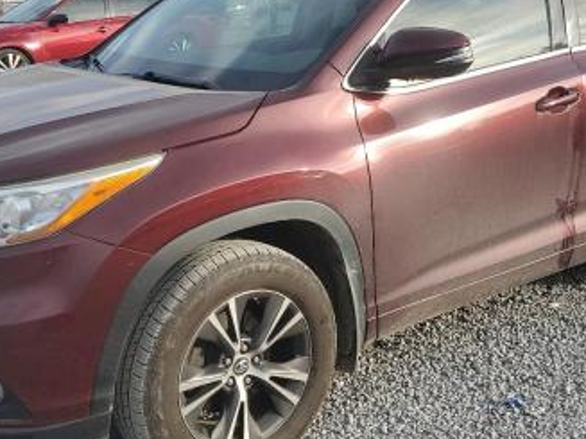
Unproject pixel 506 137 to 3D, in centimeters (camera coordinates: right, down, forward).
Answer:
(83, -32, 346)

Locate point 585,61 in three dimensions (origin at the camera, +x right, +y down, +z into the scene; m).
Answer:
(1.24, -0.67, 3.77)

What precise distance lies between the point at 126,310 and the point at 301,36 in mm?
1323

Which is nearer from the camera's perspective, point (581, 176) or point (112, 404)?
point (112, 404)

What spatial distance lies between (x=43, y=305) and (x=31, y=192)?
327mm

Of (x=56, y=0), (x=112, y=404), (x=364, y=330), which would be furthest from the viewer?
(x=56, y=0)

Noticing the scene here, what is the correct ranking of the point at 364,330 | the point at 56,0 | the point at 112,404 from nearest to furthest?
1. the point at 112,404
2. the point at 364,330
3. the point at 56,0

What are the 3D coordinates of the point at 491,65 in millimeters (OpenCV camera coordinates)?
(789, -611, 3528)

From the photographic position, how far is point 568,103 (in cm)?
365

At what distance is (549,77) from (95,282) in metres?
2.06

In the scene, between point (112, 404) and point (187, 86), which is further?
point (187, 86)

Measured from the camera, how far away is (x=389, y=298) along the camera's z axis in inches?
128

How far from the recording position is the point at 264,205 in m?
2.87

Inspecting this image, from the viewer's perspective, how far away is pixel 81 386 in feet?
8.74

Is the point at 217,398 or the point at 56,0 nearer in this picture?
the point at 217,398

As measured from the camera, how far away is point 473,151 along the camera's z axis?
11.1 feet

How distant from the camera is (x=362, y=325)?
10.5ft

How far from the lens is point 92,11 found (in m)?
12.7

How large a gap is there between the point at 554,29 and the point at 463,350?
1.42 m

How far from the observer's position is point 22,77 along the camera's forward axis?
3888mm

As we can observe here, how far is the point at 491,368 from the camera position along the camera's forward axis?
3.70 meters

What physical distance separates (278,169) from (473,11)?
1.23 m

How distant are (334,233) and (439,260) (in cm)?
55
